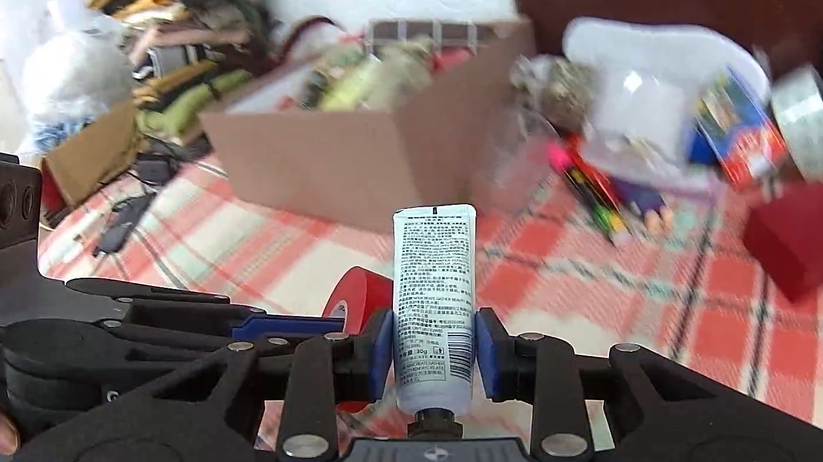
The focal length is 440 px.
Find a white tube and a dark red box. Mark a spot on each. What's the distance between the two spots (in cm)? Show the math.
White tube: at (435, 238), depth ~ 14.6 cm
Dark red box: at (805, 238), depth ~ 20.5 cm
Offset in the image plane ~ 23.2 cm
Depth offset = 20.5 - 14.6 = 5.9 cm
Total distance = sqrt(offset in the image plane**2 + depth offset**2) = sqrt(23.2**2 + 5.9**2) = 23.9 cm
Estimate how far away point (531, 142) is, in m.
0.376
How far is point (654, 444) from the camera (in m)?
0.050
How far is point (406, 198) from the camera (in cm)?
33.2
